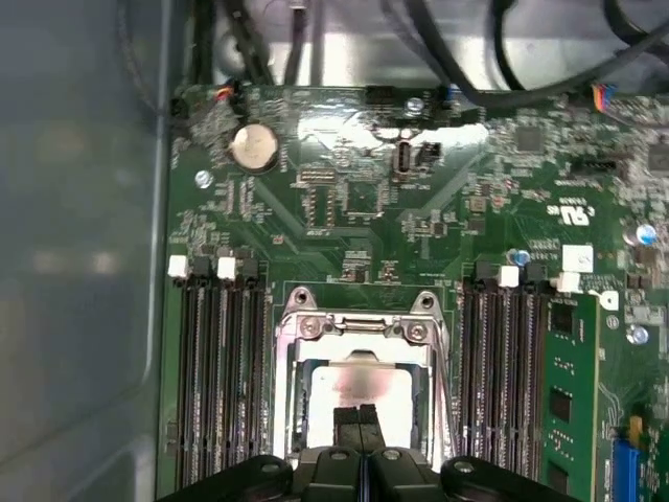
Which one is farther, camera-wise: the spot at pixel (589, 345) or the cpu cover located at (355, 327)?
the cpu cover located at (355, 327)

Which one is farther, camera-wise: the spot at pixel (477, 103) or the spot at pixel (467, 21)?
the spot at pixel (467, 21)

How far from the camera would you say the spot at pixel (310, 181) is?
7.4 inches

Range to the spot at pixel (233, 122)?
7.5 inches

